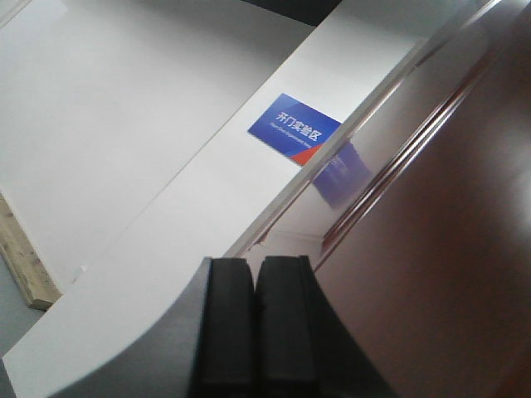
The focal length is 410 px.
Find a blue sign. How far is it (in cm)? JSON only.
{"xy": [294, 128], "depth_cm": 212.2}
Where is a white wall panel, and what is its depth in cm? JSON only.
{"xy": [117, 124], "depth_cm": 356.6}
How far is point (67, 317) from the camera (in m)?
2.233
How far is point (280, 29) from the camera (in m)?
3.426
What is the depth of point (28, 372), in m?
2.177
